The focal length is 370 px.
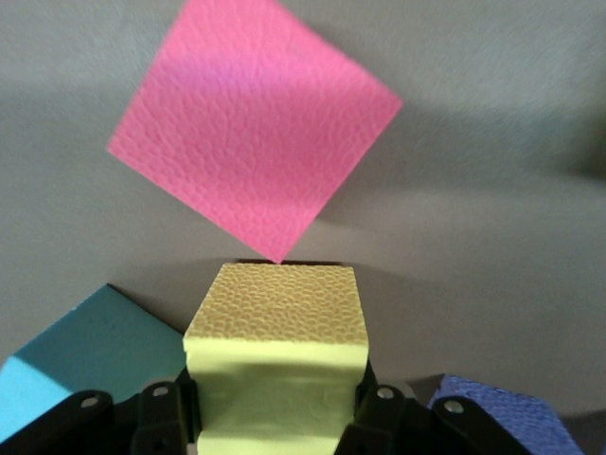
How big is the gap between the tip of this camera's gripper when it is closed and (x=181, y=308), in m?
0.06

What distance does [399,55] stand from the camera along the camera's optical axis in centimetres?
14.6

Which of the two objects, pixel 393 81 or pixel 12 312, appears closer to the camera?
pixel 393 81

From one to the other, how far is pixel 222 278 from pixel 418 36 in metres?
0.13

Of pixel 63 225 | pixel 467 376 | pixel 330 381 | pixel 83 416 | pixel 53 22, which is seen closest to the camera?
pixel 83 416

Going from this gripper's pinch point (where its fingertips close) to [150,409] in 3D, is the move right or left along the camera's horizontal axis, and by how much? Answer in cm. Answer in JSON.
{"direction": "left", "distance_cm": 3.4}

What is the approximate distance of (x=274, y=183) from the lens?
0.340 ft

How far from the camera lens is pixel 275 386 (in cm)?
12.6

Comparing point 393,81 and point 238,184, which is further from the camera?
point 393,81

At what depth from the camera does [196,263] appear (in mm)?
179

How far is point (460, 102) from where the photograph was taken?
0.15 m

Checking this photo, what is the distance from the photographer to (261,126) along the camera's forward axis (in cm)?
9.9

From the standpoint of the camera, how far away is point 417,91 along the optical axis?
15.0cm

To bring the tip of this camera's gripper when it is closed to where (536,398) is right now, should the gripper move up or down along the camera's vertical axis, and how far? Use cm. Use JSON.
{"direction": "down", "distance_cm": 2.9}

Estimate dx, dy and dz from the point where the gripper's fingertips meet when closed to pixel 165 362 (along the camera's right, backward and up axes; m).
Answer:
(-0.056, -0.008, 0.000)

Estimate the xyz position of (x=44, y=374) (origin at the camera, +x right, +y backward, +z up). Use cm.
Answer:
(-9.6, -13.3, -5.2)

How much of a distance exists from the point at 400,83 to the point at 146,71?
0.10 metres

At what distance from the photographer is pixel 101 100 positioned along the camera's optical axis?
15.6 cm

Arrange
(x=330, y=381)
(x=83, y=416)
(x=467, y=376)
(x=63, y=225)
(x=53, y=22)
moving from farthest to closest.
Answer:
(x=467, y=376) > (x=63, y=225) > (x=53, y=22) > (x=330, y=381) > (x=83, y=416)

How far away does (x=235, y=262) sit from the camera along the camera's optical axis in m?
0.18

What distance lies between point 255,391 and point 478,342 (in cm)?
12.3

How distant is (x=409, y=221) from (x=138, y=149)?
117mm

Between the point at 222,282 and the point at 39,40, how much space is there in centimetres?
12.4

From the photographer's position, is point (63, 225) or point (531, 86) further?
point (63, 225)

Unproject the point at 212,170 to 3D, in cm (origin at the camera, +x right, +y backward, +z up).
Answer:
(-2.6, -10.3, 1.7)

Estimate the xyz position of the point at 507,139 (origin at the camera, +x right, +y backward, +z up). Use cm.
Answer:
(8.6, -15.5, 3.9)
